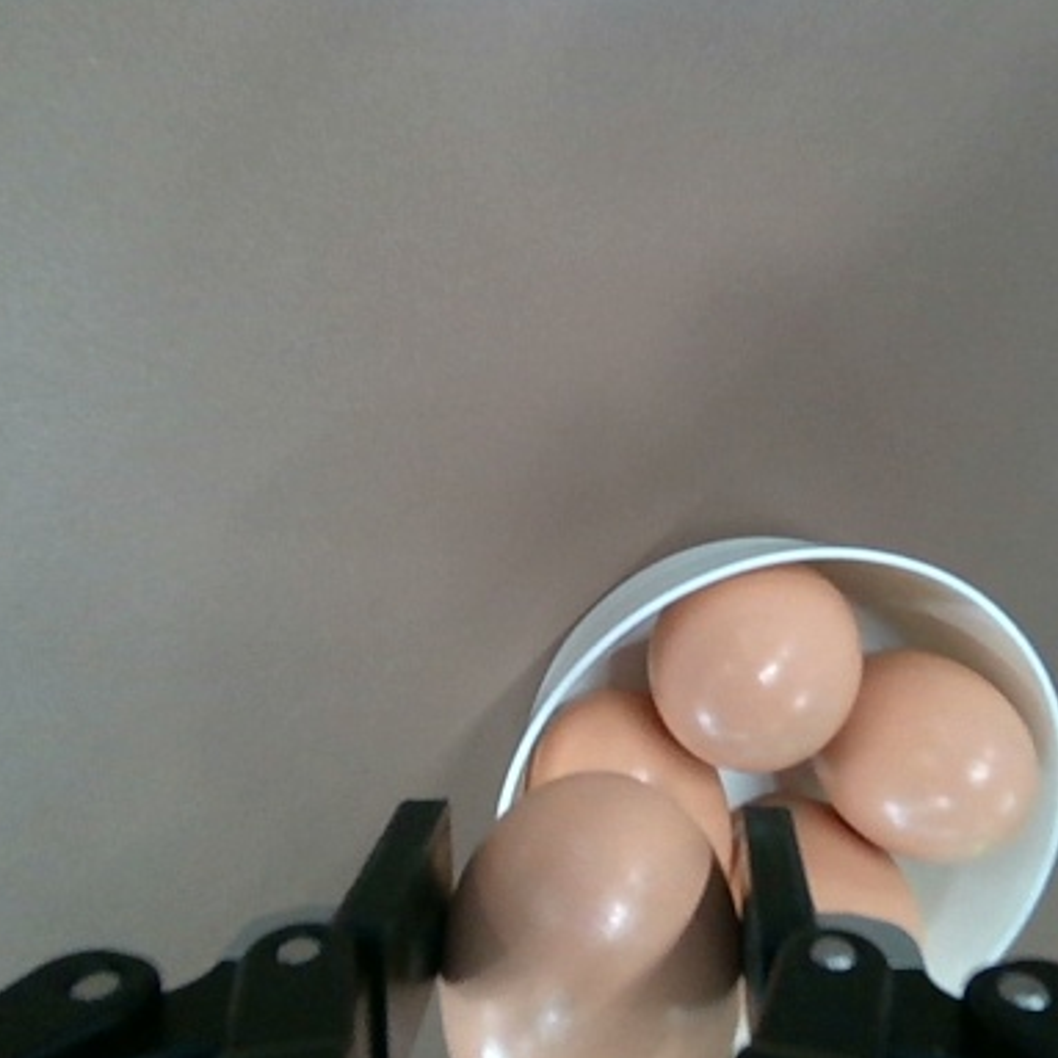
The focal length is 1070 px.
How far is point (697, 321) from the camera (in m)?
0.227
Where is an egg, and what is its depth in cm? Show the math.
Location: (752, 661)
Endpoints: (658, 706), (857, 640)
Size in the image = sqrt((857 - 658)^2 + (706 - 640)^2) = 210 px
Physical size: about 4.0 cm
Distance from the camera = focal length * physical size / size in the image = 1070 * 4.0 / 210 = 20.4 cm
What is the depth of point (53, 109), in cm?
19.2
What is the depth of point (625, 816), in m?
0.145
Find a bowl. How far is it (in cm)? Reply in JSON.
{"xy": [918, 606], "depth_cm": 22.7}
